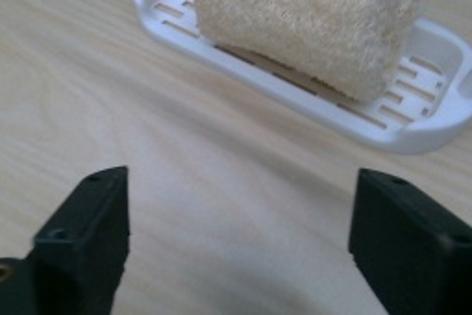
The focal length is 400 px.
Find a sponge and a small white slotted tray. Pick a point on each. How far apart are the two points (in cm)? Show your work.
Sponge: at (311, 2), depth ≈ 13.4 cm
Small white slotted tray: at (421, 95), depth ≈ 17.3 cm
Gap across the image ≈ 6.3 cm
Depth gap = 17.3 − 13.4 = 3.9 cm
Straight-line distance = √(gap across the image² + depth gap²) = √(6.3² + 3.9²) = 7.4 cm
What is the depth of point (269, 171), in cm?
15.8
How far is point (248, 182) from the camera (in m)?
0.155
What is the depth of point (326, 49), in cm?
13.7
